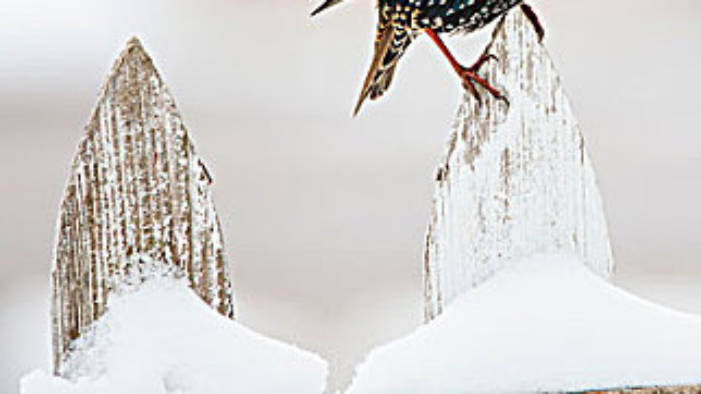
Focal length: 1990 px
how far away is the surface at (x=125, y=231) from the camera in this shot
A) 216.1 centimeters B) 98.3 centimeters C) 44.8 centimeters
B) 98.3 centimeters
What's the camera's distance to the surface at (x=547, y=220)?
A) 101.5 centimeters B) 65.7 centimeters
A) 101.5 centimeters
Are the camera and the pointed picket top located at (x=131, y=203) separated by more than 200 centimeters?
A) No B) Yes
A) No
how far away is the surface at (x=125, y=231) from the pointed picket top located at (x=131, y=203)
1.4 centimeters
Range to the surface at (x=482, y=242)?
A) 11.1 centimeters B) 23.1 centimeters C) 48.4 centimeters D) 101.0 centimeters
D) 101.0 centimeters
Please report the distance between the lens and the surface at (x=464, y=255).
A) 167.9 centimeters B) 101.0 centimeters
B) 101.0 centimeters
